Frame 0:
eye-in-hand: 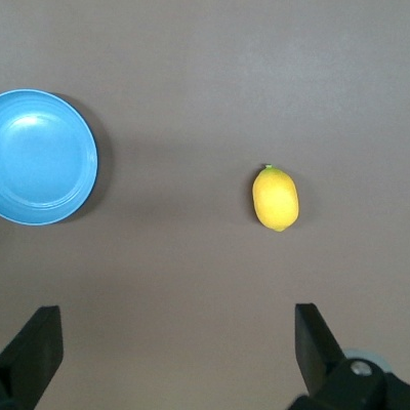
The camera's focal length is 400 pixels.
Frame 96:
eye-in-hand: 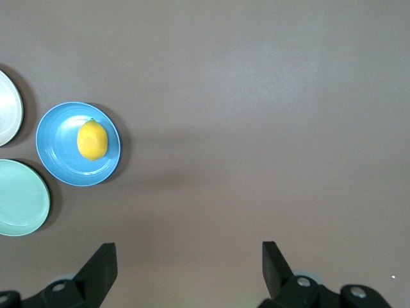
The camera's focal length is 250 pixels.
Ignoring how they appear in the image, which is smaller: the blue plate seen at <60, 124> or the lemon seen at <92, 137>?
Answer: lemon
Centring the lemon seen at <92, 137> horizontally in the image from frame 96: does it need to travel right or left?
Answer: right
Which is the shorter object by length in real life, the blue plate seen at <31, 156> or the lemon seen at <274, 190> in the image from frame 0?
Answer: lemon
